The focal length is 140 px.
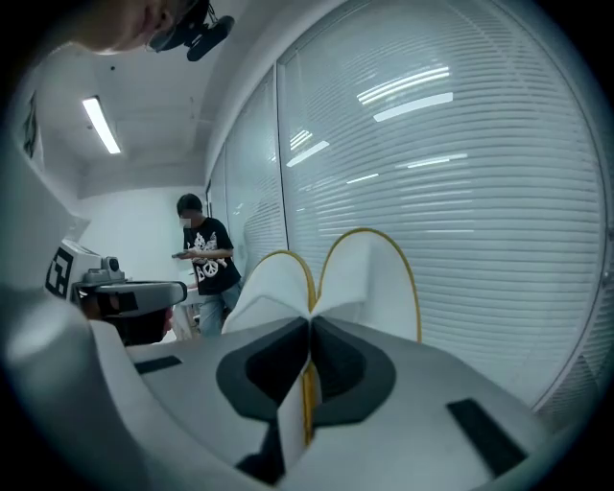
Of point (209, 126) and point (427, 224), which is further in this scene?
point (209, 126)

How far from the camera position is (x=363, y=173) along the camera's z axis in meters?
0.39

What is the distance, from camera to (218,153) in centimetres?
158.9

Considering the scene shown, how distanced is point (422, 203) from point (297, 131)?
579 millimetres

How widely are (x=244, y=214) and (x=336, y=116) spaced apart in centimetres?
93.8

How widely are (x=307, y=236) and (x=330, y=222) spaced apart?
13.3cm

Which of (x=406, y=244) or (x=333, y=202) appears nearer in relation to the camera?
(x=406, y=244)

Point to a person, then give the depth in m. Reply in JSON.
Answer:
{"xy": [205, 257], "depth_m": 0.998}

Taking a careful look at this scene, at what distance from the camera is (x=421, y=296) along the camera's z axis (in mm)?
325

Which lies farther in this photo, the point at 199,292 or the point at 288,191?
the point at 199,292

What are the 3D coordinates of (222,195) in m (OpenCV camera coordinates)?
(-1.052, -0.611, 1.561)

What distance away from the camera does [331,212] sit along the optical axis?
502 mm

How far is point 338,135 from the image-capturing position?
16.69 inches

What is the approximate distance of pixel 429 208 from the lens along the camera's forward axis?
0.29 m

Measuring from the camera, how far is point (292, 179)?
61.9 centimetres

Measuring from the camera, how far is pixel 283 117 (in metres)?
0.60

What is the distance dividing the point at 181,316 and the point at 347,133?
1737 millimetres

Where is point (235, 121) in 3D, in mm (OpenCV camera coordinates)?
(-712, -1211, 1069)
